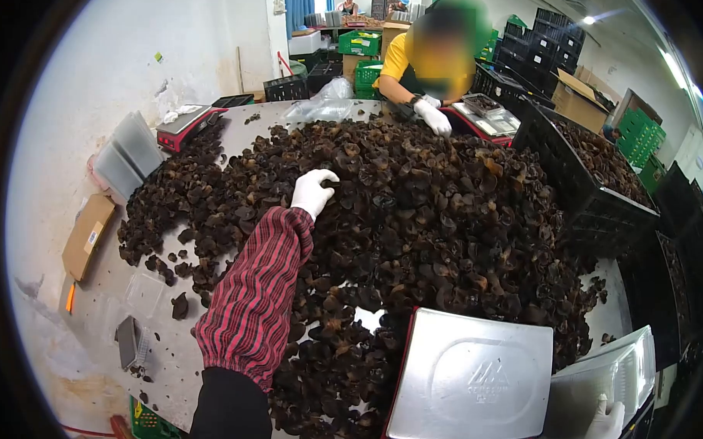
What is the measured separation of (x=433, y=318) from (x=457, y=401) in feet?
0.485

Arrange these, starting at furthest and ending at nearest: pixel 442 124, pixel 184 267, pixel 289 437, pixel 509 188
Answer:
1. pixel 442 124
2. pixel 184 267
3. pixel 509 188
4. pixel 289 437

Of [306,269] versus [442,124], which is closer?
[306,269]

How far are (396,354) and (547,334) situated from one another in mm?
305

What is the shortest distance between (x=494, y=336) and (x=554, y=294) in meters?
0.213

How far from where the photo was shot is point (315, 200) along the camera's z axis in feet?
1.319

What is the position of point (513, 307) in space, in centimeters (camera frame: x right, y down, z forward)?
(32.7, 17.4, 37.0)

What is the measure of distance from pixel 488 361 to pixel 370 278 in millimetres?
284

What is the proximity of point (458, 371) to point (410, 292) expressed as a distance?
0.177 meters

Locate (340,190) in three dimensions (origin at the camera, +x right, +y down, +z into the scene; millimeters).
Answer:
(-23, -59, 480)

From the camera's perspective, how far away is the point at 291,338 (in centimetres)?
41.2

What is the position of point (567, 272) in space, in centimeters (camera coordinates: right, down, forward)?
(53.8, 12.4, 39.6)

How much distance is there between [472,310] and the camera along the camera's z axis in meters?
0.392

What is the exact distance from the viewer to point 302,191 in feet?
1.348

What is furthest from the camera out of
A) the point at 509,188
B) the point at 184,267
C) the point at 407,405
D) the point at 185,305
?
the point at 184,267

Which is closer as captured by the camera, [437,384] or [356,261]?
[437,384]

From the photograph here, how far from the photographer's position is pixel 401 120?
844 mm

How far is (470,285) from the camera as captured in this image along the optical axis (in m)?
0.408

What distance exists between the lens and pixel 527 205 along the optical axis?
379 millimetres

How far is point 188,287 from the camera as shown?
47.9cm

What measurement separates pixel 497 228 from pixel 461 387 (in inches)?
11.60

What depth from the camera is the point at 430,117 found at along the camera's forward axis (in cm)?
75.3

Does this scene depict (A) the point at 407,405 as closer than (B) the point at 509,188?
Yes
